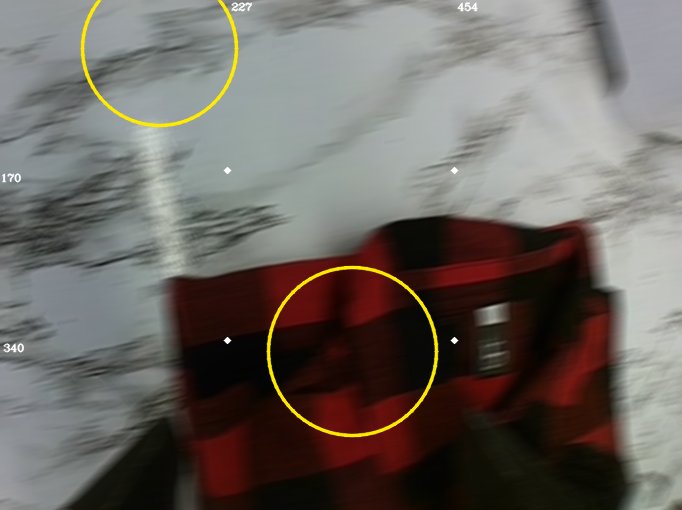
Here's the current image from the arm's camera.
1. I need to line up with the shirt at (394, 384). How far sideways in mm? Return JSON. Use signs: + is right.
{"right_mm": 32}
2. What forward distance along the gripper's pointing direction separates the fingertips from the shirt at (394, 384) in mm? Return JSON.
{"value_mm": 79}
